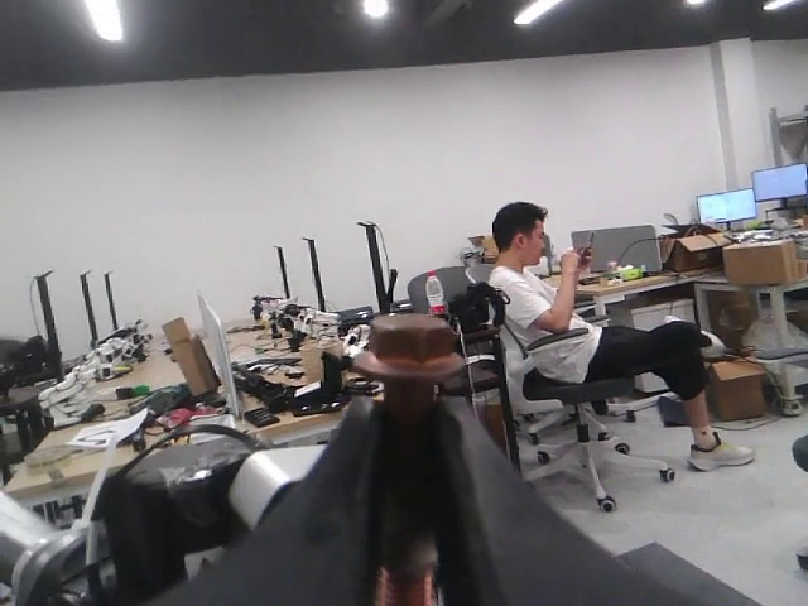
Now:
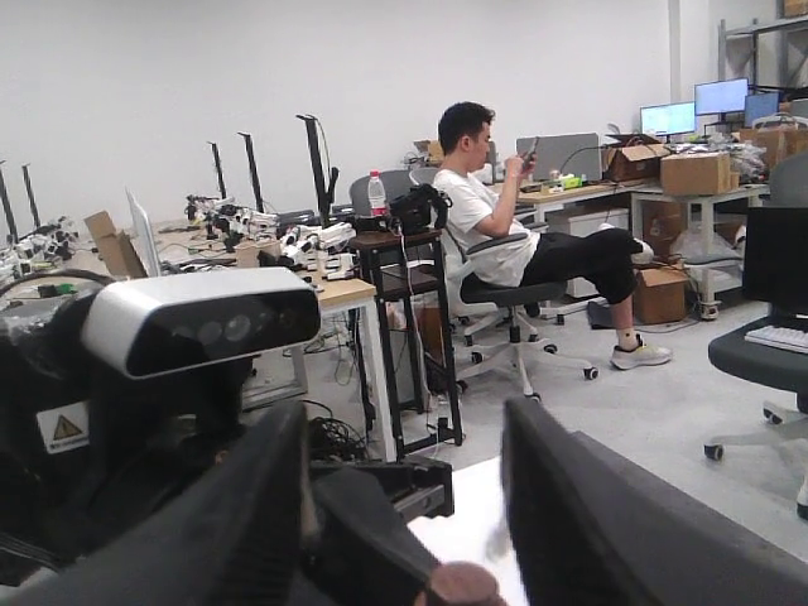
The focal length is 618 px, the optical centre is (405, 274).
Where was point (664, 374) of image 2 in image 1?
[748, 476]
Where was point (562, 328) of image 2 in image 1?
[633, 426]
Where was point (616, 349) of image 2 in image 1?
[693, 448]
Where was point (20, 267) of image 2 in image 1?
[102, 371]
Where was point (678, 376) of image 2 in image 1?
[763, 478]
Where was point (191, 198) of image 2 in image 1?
[257, 299]
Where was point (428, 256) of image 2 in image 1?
[488, 352]
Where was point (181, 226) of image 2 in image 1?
[247, 326]
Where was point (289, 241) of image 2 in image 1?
[351, 341]
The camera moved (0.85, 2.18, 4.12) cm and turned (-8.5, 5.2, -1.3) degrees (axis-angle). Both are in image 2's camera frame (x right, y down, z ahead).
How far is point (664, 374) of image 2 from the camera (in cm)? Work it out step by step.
In image 1: (748, 476)
Lens distortion: small
With the camera's turn undone = (748, 476) rotated by (8.5, -5.2, 1.3) degrees = (664, 379)
Parallax in y = 379 - 374 = 5 px, too small to triangulate
Depth by eye ~ 278.1 cm
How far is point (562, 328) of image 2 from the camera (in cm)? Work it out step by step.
In image 1: (633, 426)
Lens distortion: small
With the camera's turn undone = (633, 426) rotated by (8.5, -5.2, 1.3) degrees = (564, 333)
Parallax in y = 333 - 328 = 5 px, too small to triangulate
Depth by eye ~ 351.2 cm
